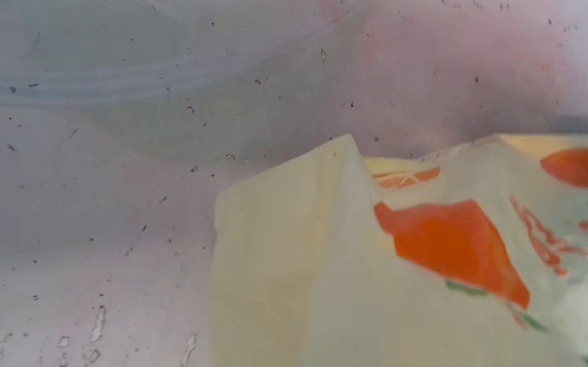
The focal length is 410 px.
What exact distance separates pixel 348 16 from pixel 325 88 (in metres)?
0.055

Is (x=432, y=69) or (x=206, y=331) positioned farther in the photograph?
(x=432, y=69)

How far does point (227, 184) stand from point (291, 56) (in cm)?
9.0

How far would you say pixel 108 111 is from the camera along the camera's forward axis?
0.264 m

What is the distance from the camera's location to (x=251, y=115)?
0.271m

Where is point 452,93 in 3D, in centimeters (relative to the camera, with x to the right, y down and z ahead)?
(11.9, -6.2, 29.3)

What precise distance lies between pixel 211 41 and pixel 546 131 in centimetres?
25.7

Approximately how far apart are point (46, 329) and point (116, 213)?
6.2 centimetres

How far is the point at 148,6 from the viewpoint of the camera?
0.910ft

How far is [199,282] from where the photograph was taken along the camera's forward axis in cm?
25.1

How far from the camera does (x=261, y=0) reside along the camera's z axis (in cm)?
28.5

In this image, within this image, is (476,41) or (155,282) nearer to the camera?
(155,282)

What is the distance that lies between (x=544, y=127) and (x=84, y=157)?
318 millimetres

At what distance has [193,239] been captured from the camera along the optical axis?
0.255 m

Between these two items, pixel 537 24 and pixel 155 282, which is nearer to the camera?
pixel 155 282

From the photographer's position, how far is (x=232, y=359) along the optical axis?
0.232 metres

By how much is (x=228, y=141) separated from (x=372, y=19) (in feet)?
0.432

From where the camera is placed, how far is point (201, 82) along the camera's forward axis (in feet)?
0.891

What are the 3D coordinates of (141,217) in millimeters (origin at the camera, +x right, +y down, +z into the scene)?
(-82, 18, 255)

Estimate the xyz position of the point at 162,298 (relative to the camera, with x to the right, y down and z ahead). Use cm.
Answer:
(-7.0, 6.0, 24.7)

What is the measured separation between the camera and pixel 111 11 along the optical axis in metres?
0.275
